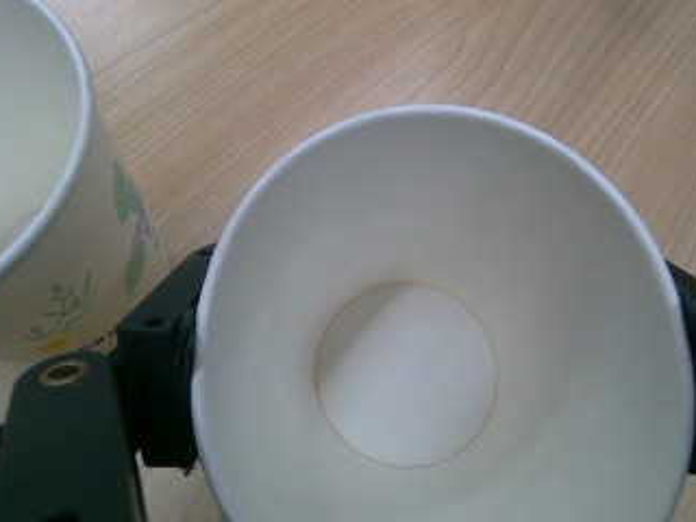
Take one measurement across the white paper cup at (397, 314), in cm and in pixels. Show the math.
True size ≈ 7.2 cm
Edges: (199, 314), (679, 314)
Size in pixels = 679 − 199 = 480 px
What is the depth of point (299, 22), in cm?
18.8
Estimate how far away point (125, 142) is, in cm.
16.3
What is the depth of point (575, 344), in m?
0.089
